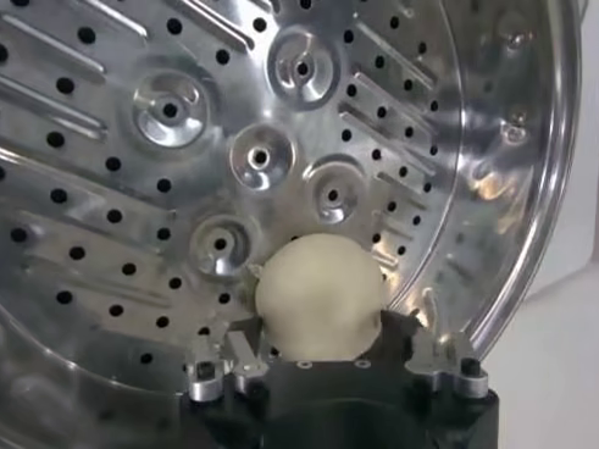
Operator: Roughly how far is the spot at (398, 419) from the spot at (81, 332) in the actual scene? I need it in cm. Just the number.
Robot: 15.2
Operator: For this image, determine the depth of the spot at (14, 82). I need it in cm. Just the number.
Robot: 16.1
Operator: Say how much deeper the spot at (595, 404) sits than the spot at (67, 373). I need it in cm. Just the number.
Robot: 24.6
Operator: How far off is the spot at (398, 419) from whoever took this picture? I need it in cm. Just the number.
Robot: 13.0
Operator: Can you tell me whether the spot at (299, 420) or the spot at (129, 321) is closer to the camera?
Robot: spot at (299, 420)
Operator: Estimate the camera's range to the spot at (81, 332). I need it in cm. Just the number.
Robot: 19.4
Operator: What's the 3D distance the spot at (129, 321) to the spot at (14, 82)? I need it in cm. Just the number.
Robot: 11.8
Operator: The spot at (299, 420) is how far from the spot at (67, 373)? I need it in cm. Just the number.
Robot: 12.0
